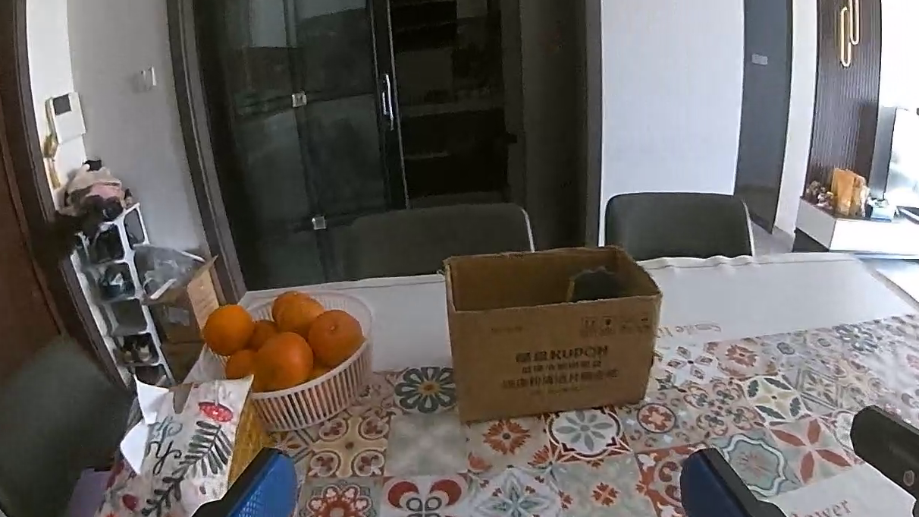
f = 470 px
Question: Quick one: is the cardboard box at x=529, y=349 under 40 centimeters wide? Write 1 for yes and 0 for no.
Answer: 1

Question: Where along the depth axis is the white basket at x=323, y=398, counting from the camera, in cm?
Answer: 53.7 centimeters

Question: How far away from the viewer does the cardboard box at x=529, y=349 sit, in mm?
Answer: 499 millimeters

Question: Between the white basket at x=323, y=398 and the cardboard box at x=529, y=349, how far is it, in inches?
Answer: 10.1 inches

